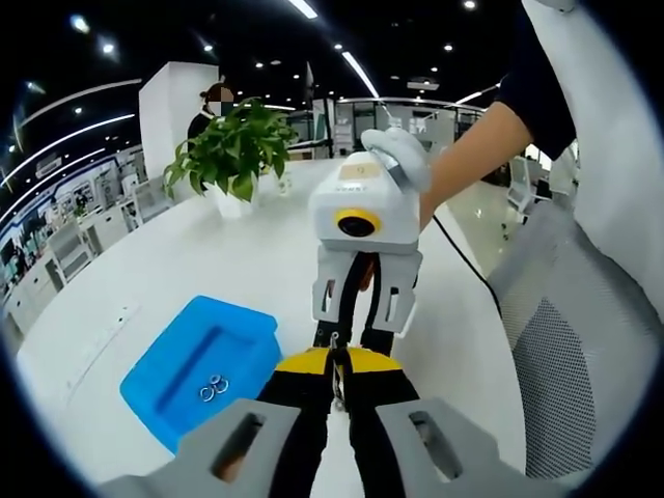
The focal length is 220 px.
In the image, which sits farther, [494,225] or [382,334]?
[494,225]

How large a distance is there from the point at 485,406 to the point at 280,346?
0.762 feet

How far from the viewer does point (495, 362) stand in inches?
6.78

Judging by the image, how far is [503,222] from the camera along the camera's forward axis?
7.652 feet

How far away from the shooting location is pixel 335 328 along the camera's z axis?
0.157 m

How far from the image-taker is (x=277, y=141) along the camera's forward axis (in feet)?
1.644

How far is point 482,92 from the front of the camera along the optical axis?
3.663m

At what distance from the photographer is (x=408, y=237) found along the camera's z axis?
0.140 m

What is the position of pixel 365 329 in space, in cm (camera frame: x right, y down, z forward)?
(2.1, 5.7, 14.9)

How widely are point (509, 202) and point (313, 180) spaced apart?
200.5cm

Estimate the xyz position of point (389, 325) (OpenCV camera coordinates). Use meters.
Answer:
(0.037, 0.053, 0.145)

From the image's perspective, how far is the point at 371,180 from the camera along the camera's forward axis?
119 millimetres

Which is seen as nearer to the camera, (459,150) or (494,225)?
(459,150)

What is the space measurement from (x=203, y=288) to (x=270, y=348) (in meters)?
0.204

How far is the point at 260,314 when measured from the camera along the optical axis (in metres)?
0.203

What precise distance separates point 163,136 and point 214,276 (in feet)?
10.579

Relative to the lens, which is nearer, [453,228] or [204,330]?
[204,330]

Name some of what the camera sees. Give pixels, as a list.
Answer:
- tweezers (336,386)
- potted plant (233,156)
